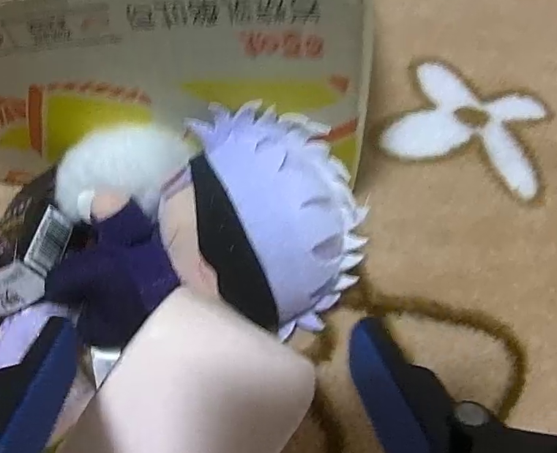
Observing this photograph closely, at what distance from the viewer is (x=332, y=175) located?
155 millimetres

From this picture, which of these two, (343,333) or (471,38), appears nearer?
(343,333)

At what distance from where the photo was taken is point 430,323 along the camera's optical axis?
0.550 feet

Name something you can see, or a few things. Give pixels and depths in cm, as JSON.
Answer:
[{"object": "pale pink soft block", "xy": [193, 430], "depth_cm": 10.6}, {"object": "open cardboard box", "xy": [143, 42], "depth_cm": 12.5}, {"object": "black blindfold", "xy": [232, 242], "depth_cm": 14.0}]

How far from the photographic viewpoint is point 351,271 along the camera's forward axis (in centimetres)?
18.0

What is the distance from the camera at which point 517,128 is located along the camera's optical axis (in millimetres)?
205

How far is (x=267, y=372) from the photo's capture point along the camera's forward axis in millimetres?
117

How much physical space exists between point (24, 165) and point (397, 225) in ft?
0.582

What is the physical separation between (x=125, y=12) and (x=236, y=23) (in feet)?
0.106

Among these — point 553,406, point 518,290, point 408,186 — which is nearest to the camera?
point 553,406

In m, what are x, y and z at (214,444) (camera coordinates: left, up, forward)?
(0.015, -0.056, 0.106)

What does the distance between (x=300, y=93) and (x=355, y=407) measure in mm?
112

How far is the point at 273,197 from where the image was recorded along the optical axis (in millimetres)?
142

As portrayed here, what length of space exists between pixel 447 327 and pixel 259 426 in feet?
0.299

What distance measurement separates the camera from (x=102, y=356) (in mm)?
156

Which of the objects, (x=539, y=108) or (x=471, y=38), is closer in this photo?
(x=539, y=108)

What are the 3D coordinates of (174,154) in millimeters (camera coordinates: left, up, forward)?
(37, 26, 158)

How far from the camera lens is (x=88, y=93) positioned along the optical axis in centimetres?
14.7
